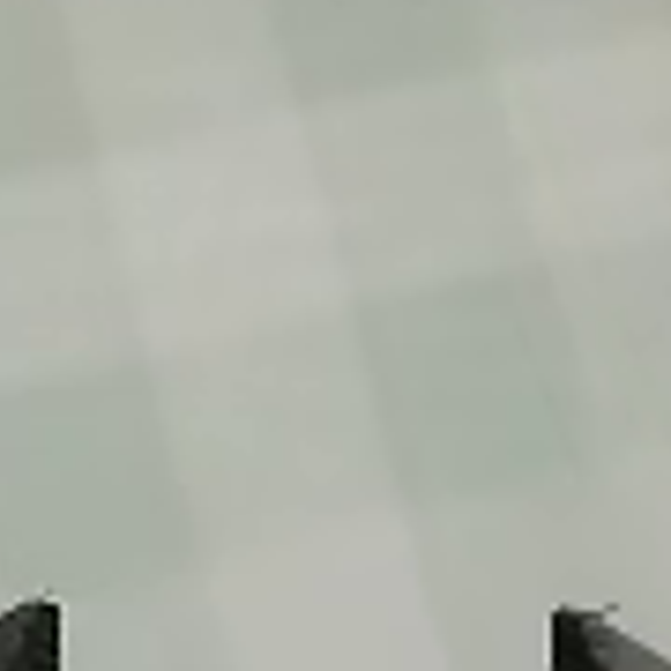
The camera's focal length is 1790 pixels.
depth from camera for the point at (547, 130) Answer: 349mm
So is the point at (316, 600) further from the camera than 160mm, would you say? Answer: yes
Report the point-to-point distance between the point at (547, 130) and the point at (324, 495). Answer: 83mm
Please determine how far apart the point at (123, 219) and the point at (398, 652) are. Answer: 97mm
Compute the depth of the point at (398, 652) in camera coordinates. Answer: 327mm
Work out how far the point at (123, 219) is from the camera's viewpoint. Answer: 341mm
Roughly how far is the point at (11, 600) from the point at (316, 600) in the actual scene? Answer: 56mm
